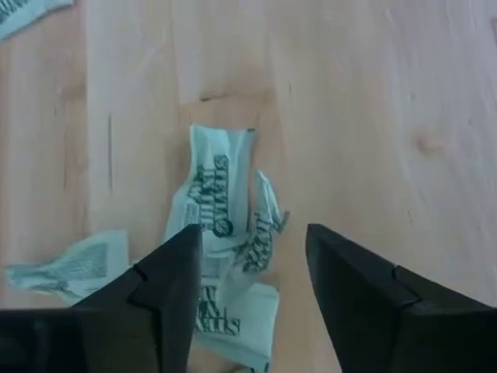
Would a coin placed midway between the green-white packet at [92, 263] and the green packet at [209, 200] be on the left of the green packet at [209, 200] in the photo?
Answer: yes
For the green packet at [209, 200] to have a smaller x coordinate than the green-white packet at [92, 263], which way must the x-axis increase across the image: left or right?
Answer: left
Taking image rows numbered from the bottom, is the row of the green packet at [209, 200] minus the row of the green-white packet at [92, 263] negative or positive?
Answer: positive
